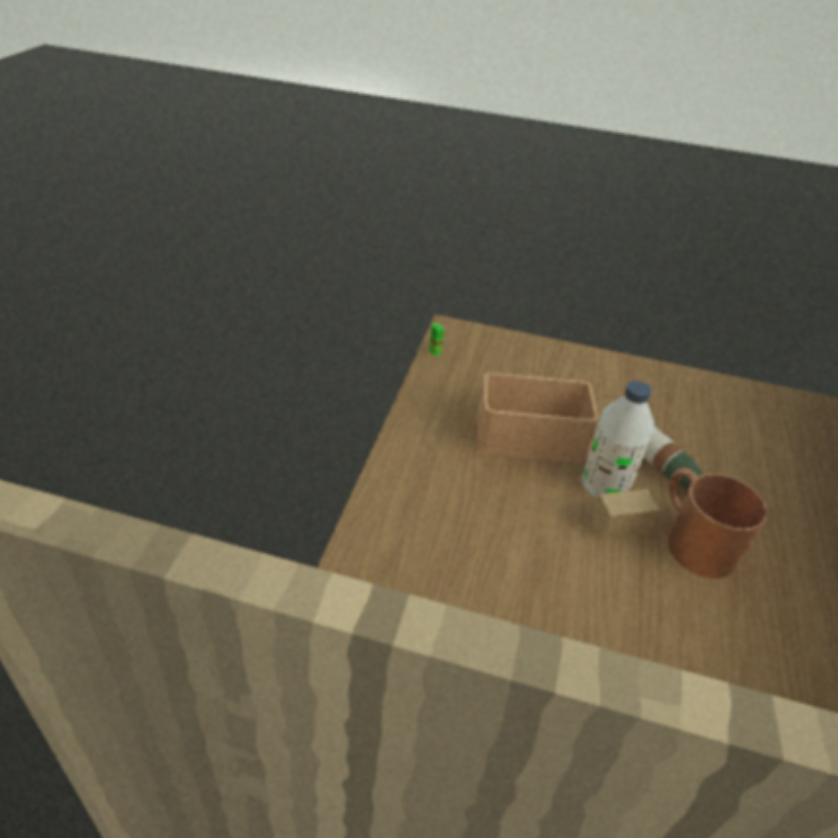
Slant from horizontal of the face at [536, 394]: 90°
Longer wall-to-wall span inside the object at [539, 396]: 5.8 inches
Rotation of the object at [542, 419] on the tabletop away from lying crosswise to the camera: 3°
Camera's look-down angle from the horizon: 41°
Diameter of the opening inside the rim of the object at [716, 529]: 3.3 inches
